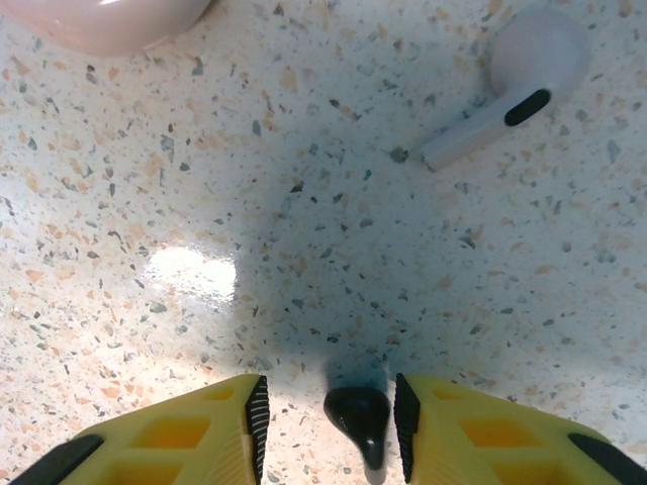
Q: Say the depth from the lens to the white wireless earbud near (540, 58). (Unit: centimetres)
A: 6.7 cm.
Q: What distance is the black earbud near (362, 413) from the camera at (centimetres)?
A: 9.1 cm.
